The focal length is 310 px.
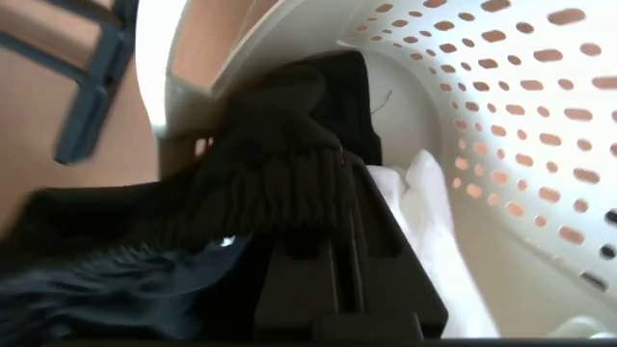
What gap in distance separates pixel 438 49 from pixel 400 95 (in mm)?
92

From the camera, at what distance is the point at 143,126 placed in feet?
1.50

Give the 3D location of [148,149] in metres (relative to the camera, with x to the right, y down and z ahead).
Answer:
(-0.238, -0.037, 0.467)

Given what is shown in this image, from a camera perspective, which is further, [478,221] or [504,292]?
[478,221]

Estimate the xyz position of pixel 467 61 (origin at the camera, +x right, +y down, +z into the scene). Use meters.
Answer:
(0.182, -0.130, 0.358)

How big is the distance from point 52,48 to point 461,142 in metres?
0.57

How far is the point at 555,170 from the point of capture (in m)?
0.34

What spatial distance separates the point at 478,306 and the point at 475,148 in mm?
232

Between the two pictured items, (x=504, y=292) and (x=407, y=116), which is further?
(x=407, y=116)

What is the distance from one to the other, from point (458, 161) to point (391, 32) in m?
0.21

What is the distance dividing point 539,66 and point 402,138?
0.647ft

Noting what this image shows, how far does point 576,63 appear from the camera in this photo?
0.26m

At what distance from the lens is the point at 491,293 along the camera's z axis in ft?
1.16

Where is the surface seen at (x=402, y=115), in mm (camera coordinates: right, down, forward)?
(139, -88, 462)

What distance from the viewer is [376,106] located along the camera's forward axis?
1.502 ft

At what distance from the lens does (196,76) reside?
45.1 cm

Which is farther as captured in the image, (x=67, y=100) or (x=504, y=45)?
(x=67, y=100)

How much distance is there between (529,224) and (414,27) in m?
0.27

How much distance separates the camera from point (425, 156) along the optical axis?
41.6cm

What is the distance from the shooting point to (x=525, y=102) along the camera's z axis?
1.092ft

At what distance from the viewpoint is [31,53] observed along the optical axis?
0.39 m
